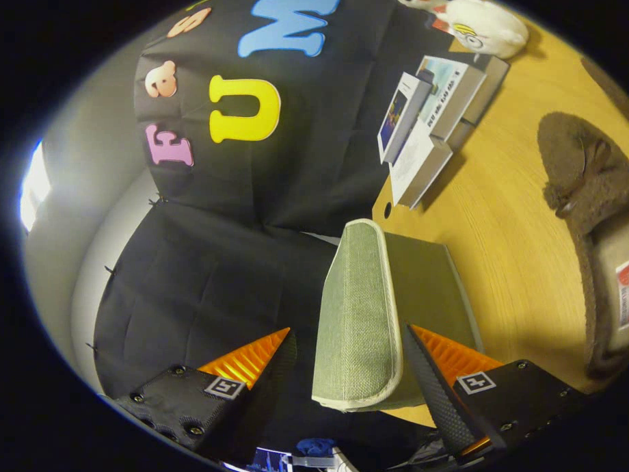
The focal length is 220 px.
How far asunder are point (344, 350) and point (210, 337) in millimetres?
821

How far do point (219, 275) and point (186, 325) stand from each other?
0.309 m

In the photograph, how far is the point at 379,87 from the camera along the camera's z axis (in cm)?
51.7

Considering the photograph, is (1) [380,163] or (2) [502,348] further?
(1) [380,163]

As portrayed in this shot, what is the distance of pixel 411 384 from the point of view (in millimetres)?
148

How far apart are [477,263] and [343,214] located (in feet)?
2.655

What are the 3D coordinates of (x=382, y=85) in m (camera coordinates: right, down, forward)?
(0.179, -0.526, 0.508)

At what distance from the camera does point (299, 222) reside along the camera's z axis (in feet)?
3.757

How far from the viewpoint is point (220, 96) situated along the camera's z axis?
2.031 feet

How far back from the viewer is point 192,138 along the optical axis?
2.645ft

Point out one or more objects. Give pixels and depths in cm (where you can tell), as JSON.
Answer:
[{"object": "white plush toy", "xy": [480, 25]}, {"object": "wooden table", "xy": [507, 241], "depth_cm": 18.6}, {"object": "green fabric storage box", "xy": [432, 282], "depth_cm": 24.8}]

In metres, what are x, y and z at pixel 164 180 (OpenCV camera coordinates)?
(-0.903, -0.371, 1.070)

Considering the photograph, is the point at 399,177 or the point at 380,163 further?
the point at 380,163

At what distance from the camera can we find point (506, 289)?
0.173 meters

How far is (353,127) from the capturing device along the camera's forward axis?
0.664 m

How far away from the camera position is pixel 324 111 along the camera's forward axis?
25.12 inches

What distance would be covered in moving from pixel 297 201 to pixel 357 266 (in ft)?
2.704

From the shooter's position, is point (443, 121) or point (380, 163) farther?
point (380, 163)
